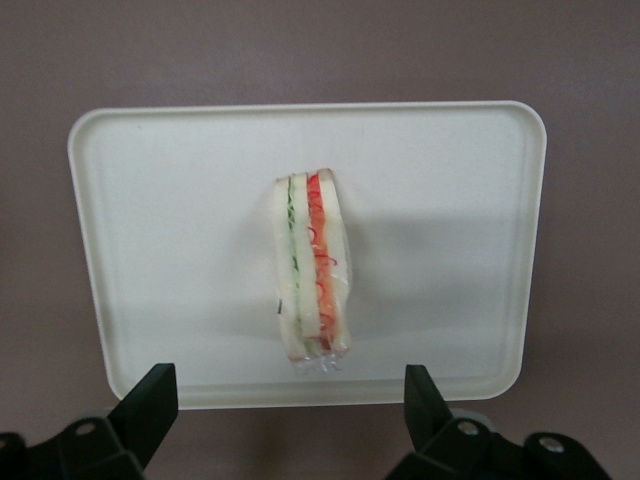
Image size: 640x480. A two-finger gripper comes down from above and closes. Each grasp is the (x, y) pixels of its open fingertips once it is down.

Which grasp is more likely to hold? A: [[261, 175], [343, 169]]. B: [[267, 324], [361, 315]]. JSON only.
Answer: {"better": "B", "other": "slips"}

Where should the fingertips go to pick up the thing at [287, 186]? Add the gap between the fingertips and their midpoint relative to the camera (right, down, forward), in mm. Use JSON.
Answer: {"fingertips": [[249, 300], [377, 284]], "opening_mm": 89, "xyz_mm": [-6, 32, 266]}

